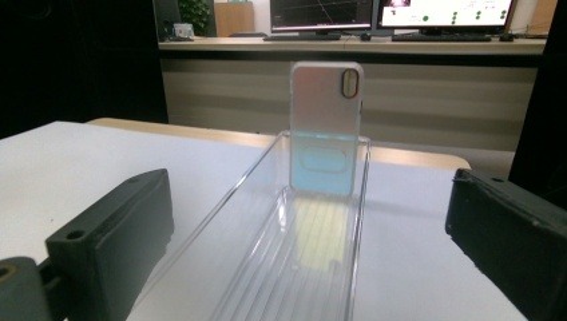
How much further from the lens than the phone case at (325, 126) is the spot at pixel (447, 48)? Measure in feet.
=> 2.4 ft
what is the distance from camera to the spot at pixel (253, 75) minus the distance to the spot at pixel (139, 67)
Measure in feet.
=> 0.8 ft
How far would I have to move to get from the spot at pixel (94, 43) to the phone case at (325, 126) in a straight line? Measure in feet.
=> 4.8 ft
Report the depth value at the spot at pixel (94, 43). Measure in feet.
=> 4.3 ft
